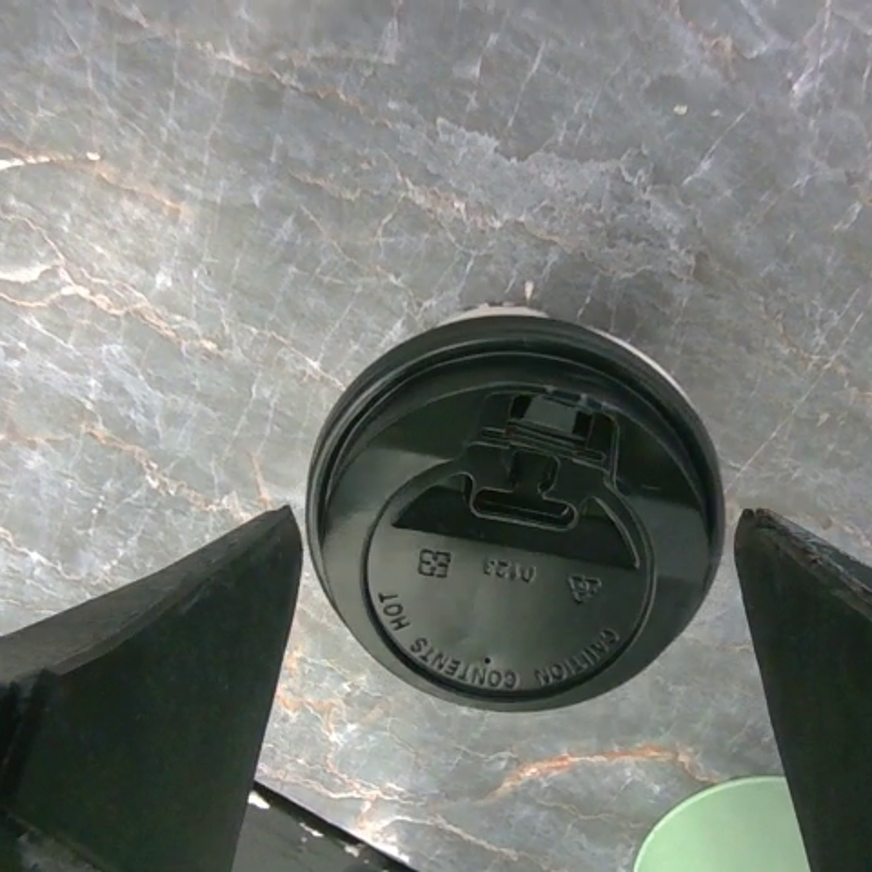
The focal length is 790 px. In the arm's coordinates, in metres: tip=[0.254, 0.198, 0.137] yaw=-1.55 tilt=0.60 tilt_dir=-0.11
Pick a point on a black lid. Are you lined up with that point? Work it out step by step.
Black lid: at (520, 518)
Spot straight below the gripper: (513, 510)
Error right in the picture ≈ 0.002 m
Error up in the picture ≈ -0.002 m
Picture right, in the arm's axes = (cos(yaw), sin(yaw)) = (cos(-1.55), sin(-1.55)) = (0.021, -1.000)
Picture up, in the arm's axes = (-sin(yaw), cos(yaw)) = (1.000, 0.021)
Move = error right × picture right + error up × picture up = 0.002 × (0.021, -1.000) + (-0.002) × (1.000, 0.021) = (-0.002, -0.002) m
Target = tip + move = (0.254, 0.198) + (-0.002, -0.002) = (0.252, 0.196) m
Distance to move = √((-0.002)² + (-0.002)²) = 0.003 m
Lined up (within 0.02 m)? 0.003 < 0.02, so yes
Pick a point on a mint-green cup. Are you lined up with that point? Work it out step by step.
Mint-green cup: at (729, 831)
Spot straight below the gripper: (513, 510)
Error right in the picture ≈ 0.099 m
Error up in the picture ≈ -0.191 m
Picture right, in the arm's axes = (cos(yaw), sin(yaw)) = (cos(-1.55), sin(-1.55)) = (0.021, -1.000)
Picture up, in the arm's axes = (-sin(yaw), cos(yaw)) = (1.000, 0.021)
Move = error right × picture right + error up × picture up = 0.099 × (0.021, -1.000) + (-0.191) × (1.000, 0.021) = (-0.189, -0.103) m
Target = tip + move = (0.254, 0.198) + (-0.189, -0.103) = (0.065, 0.095) m
Distance to move = √((-0.189)² + (-0.103)²) = 0.215 m
Lined up (within 0.02 m)? 0.215 ≥ 0.02, so no
